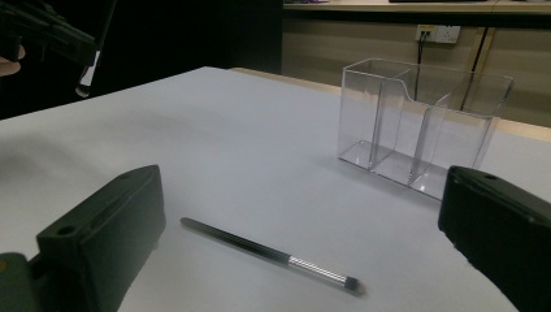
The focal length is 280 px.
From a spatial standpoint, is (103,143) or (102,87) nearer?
(103,143)

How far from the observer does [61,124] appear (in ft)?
1.44

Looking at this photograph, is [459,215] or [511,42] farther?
[511,42]

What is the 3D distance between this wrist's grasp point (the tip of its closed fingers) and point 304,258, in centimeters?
11.7

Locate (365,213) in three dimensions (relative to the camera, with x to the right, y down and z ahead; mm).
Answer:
(78, 50, 243)

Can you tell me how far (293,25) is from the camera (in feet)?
5.63

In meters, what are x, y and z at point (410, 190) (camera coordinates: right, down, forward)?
(0.128, 0.033, 0.267)

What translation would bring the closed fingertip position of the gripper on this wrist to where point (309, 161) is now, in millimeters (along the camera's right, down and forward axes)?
(30, 1, 205)

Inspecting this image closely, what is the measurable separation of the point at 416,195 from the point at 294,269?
0.14 metres

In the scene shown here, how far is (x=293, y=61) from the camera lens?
182.6cm

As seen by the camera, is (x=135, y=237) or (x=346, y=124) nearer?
(x=135, y=237)

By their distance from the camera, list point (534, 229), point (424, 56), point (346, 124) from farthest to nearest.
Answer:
1. point (424, 56)
2. point (346, 124)
3. point (534, 229)

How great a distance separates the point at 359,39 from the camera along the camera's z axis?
1498 mm

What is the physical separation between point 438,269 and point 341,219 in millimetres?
77

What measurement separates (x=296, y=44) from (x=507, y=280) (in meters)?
1.83

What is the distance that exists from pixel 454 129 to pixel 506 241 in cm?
17.7

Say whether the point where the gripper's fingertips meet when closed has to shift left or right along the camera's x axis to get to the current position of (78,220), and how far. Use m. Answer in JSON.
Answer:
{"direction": "left", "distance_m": 0.047}

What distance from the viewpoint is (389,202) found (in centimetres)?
25.4

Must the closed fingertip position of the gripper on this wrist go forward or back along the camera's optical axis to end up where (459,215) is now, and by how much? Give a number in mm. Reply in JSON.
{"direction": "back", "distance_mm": 30}

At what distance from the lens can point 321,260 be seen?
20.4 cm

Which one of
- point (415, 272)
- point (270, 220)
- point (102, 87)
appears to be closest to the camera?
point (415, 272)

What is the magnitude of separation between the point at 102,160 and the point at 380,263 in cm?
32.3

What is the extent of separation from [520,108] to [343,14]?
85.1 centimetres

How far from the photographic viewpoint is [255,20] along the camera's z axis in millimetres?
1222

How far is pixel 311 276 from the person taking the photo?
194mm

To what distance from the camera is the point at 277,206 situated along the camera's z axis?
10.09 inches

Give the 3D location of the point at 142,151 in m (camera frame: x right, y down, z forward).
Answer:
(-0.166, -0.005, 0.353)
